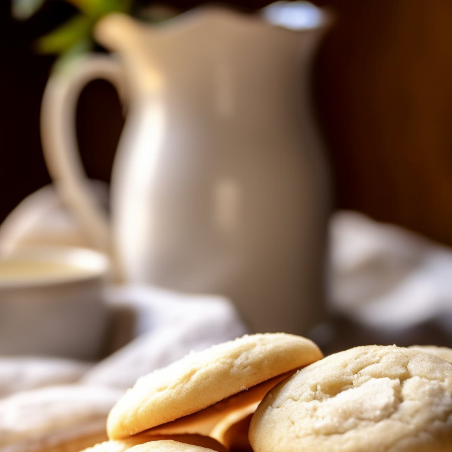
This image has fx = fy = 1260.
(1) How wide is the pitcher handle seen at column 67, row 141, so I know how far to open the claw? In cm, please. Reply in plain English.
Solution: The true width of the pitcher handle seen at column 67, row 141 is 5.8 centimetres.
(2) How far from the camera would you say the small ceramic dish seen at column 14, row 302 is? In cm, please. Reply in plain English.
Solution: The small ceramic dish seen at column 14, row 302 appears at a camera distance of 71.2 centimetres.
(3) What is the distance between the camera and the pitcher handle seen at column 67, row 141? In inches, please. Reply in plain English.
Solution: Measured from the camera, the pitcher handle seen at column 67, row 141 is 31.5 inches away.
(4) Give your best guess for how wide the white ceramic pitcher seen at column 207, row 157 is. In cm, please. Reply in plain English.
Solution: For the white ceramic pitcher seen at column 207, row 157, the width is 15.1 centimetres.
